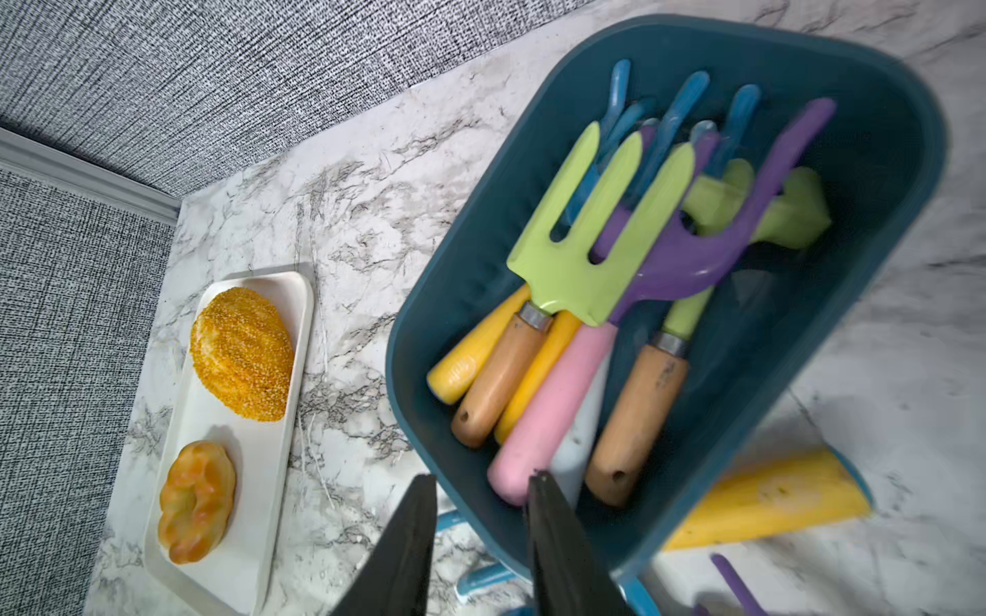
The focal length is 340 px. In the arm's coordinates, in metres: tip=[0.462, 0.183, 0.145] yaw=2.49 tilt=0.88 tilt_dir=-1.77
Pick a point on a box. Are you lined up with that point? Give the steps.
Box: pixel (879, 134)
Where the gripper would land if lowered straight down: (569, 459)
Offset right in the image ≈ 0.134 m
Offset up in the image ≈ 0.118 m
Image right, in the arm's axes = (cos(yaw), sin(yaw)) = (cos(2.49), sin(2.49)) = (-0.795, 0.606)
Image up, in the arm's axes = (-sin(yaw), cos(yaw)) = (-0.606, -0.795)
Move = offset right · image right + offset up · image up = 0.134 · (-0.795, 0.606) + 0.118 · (-0.606, -0.795) = (-0.178, -0.013) m
New position = tip + move = (0.462, 0.183) + (-0.178, -0.013) = (0.284, 0.170) m
Distance to move = √((-0.178)² + (-0.013)²) = 0.178 m
Lined up (within 0.02 m)? 0.178 ≥ 0.02, so no
